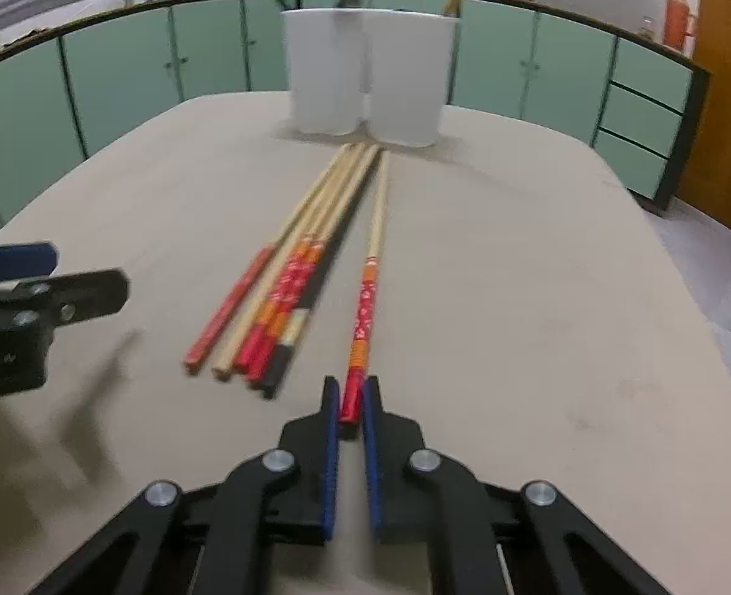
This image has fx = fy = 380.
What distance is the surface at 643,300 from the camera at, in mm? 178 millimeters
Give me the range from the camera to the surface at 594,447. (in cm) 11.7 centimeters
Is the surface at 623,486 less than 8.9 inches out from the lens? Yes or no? yes
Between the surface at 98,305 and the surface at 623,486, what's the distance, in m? 0.214 meters
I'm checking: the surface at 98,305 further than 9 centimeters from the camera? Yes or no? yes
